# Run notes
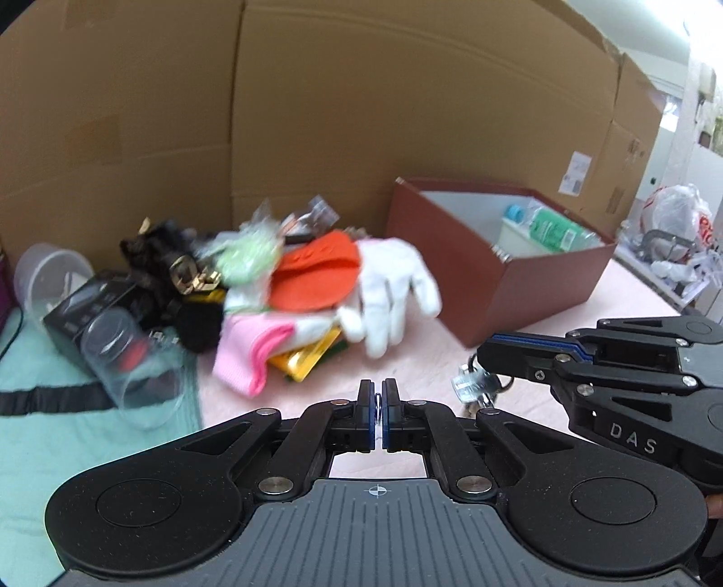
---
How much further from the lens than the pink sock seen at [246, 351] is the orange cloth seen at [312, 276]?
About 2.3 in.
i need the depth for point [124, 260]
About 12.9 in.
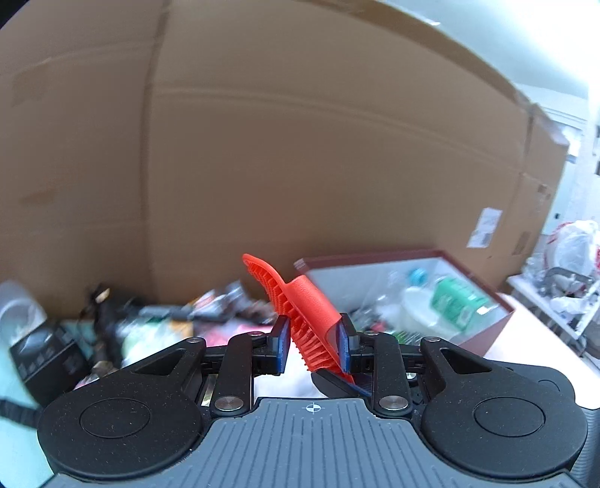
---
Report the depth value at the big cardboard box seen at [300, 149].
About 12.5 in.
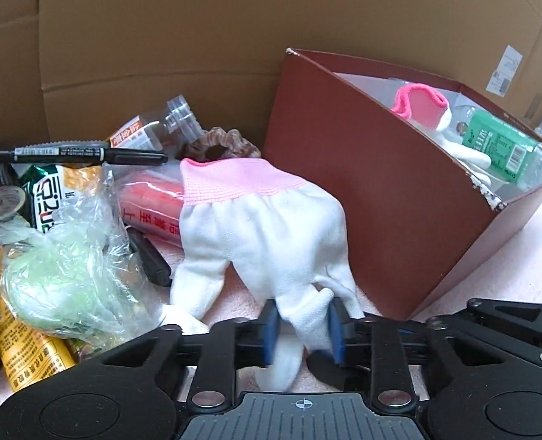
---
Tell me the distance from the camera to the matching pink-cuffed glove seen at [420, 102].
About 7.2 in.
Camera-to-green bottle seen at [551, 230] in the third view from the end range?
About 16.6 in.
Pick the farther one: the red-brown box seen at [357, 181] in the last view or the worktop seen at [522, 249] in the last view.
The worktop.
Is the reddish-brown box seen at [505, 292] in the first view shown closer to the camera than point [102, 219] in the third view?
No.
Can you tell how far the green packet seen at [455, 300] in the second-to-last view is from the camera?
About 14.3 in.
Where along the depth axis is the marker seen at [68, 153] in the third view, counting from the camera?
About 6.5 in.
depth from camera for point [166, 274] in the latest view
About 6.6 in.
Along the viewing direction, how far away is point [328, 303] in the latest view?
About 5.3 in.
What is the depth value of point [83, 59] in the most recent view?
About 7.2 in.
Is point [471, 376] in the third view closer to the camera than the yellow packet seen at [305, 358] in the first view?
Yes.
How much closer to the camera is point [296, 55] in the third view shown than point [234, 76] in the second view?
2.0 in.
